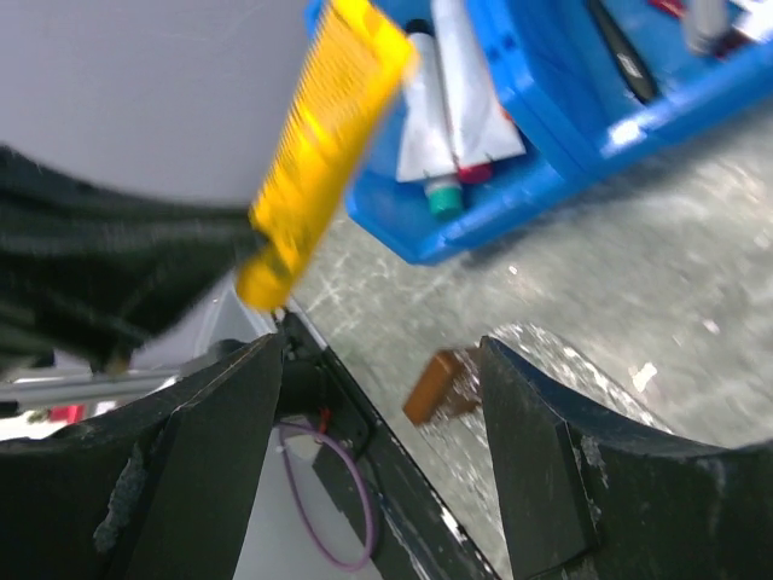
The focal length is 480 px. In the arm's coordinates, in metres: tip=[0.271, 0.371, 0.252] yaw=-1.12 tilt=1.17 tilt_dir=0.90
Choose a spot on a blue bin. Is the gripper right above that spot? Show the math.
Blue bin: pixel (562, 90)
Spot straight below the gripper: (645, 340)
Gap right in the picture ~ -0.013 m
Gap up in the picture ~ 0.148 m
Picture right, in the arm's axes = (cos(yaw), sin(yaw)) = (cos(-1.12), sin(-1.12)) = (0.436, -0.900)
Picture up, in the arm's axes = (-sin(yaw), cos(yaw)) = (0.900, 0.436)
Move = gap right * picture right + gap up * picture up = -0.013 * (0.436, -0.900) + 0.148 * (0.900, 0.436) = (0.128, 0.076) m
New position = tip + move = (0.271, 0.371) + (0.128, 0.076) = (0.399, 0.447) m
Distance to move = sqrt(0.128**2 + 0.076**2) = 0.149 m
Lined up (within 0.02 m)? 0.149 >= 0.02, so no
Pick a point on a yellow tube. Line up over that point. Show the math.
Yellow tube: pixel (360, 54)
Spot straight below the gripper: (645, 340)
Gap right in the picture ~ 0.002 m
Gap up in the picture ~ 0.092 m
Picture right, in the arm's axes = (cos(yaw), sin(yaw)) = (cos(-1.12), sin(-1.12)) = (0.436, -0.900)
Picture up, in the arm's axes = (-sin(yaw), cos(yaw)) = (0.900, 0.436)
Move = gap right * picture right + gap up * picture up = 0.002 * (0.436, -0.900) + 0.092 * (0.900, 0.436) = (0.084, 0.038) m
New position = tip + move = (0.271, 0.371) + (0.084, 0.038) = (0.355, 0.409) m
Distance to move = sqrt(0.084**2 + 0.038**2) = 0.092 m
Lined up before moving (within 0.02 m)? 0.092 >= 0.02, so no
